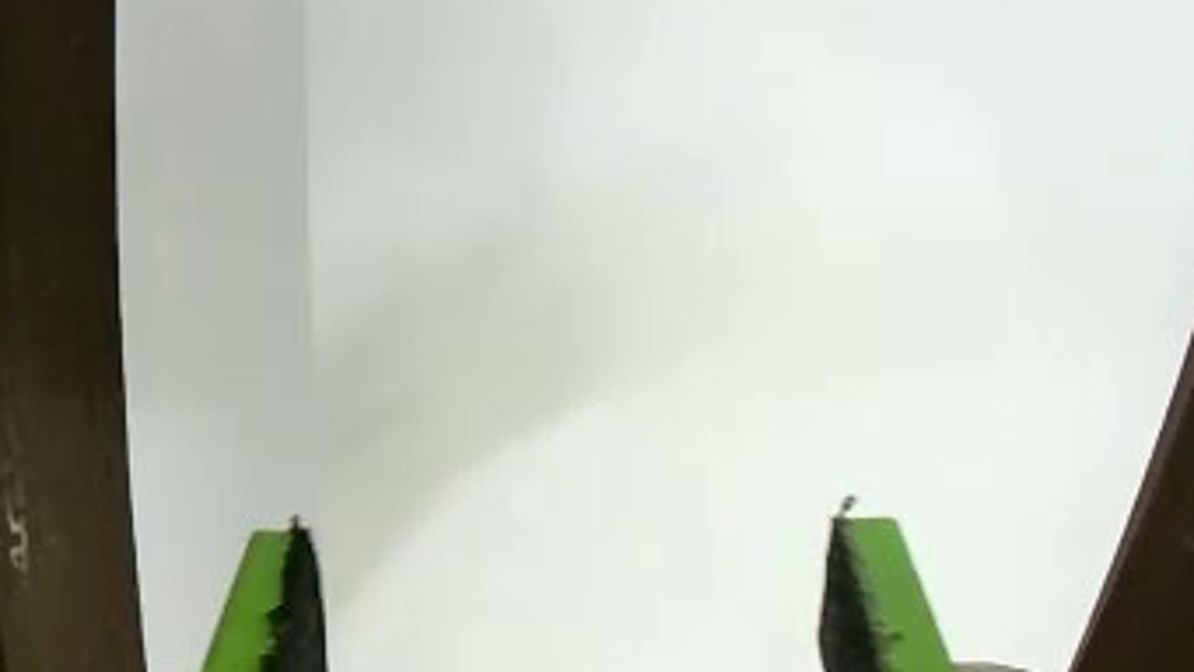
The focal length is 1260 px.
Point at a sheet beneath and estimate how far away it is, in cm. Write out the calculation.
Pixel: (204, 5)
Edges: (117, 54), (302, 54)
Size in the image = 302 - 117 = 185 px
True size ≈ 2.8 cm
Depth = focal length * true size / size in the image = 1260 * 2.8 / 185 = 19.1 cm
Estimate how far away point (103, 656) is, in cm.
22.1
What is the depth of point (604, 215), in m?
0.21
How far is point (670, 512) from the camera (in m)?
0.24
